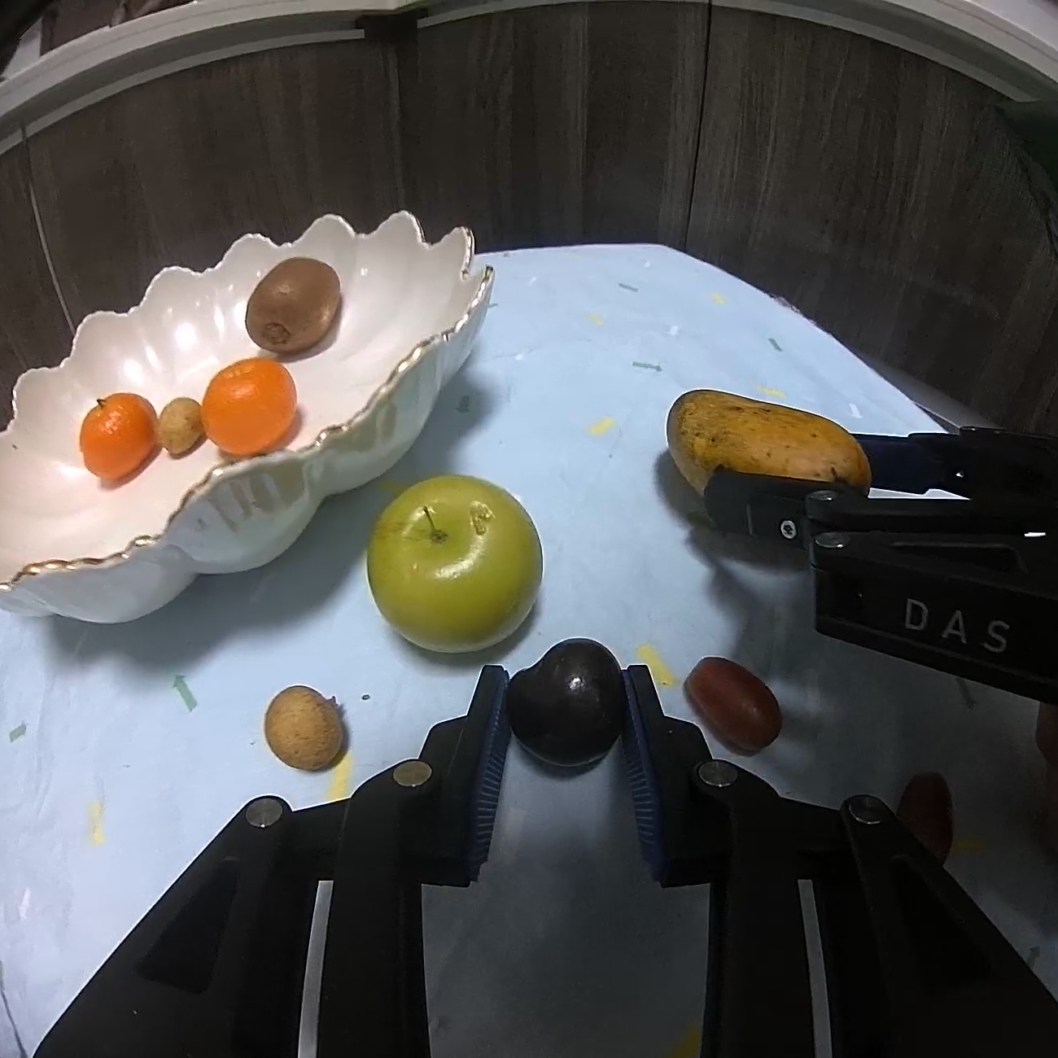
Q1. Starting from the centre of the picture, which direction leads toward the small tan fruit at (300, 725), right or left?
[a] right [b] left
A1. b

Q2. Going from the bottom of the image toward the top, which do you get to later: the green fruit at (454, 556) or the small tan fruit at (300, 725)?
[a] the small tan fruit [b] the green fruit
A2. b

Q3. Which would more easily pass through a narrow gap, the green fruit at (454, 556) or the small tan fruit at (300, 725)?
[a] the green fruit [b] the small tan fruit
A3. b

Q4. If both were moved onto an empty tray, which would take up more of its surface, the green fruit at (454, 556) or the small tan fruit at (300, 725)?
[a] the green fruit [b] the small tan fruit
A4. a

